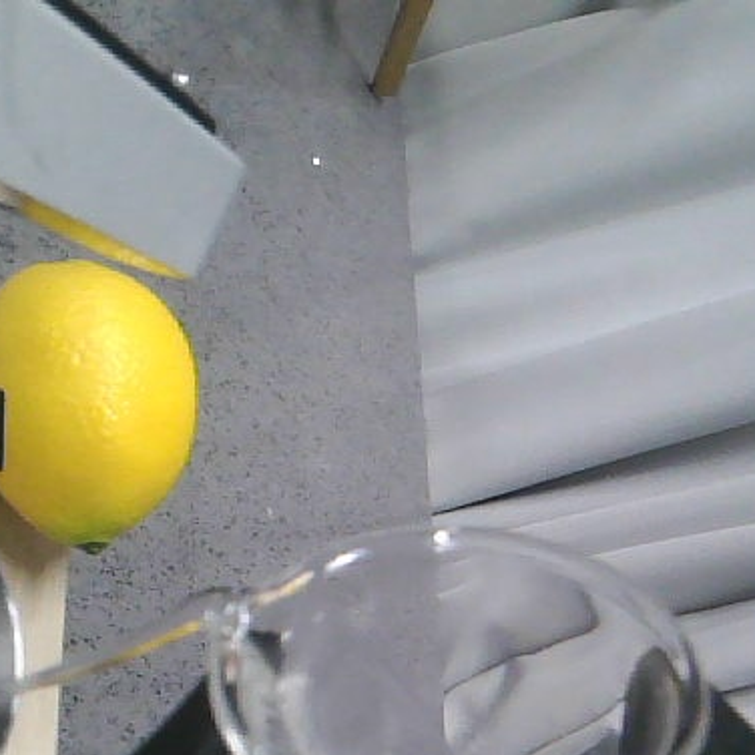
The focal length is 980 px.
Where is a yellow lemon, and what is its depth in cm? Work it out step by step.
Location: (87, 352)
Edges: (55, 264), (120, 531)
Size in pixels = sqrt((120 - 55)^2 + (531 - 264)^2) = 275 px
True size: about 8.1 cm
Depth = focal length * true size / size in pixels = 980 * 8.1 / 275 = 28.9 cm
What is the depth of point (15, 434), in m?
0.272
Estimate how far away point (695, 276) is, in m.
0.667
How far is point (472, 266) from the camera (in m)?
0.727
